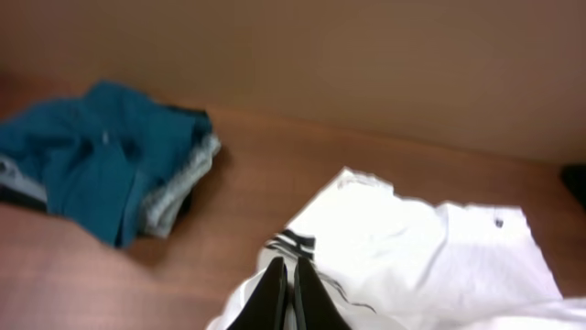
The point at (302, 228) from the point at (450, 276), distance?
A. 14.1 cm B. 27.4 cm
B. 27.4 cm
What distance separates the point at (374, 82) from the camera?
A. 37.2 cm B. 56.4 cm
B. 56.4 cm
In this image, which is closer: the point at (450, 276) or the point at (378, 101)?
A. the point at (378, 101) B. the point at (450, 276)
B. the point at (450, 276)
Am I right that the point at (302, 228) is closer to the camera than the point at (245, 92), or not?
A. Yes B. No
A. Yes
